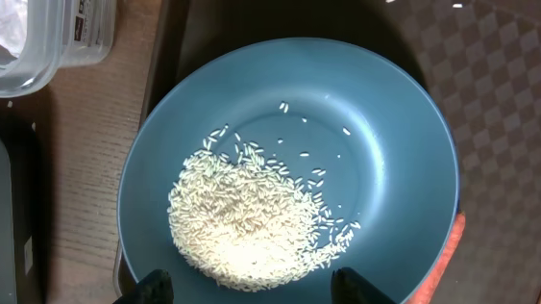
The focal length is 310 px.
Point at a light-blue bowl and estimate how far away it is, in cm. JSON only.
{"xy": [343, 88], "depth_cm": 19.2}
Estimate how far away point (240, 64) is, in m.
0.163
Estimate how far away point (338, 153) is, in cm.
22.1
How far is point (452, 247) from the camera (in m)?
0.243
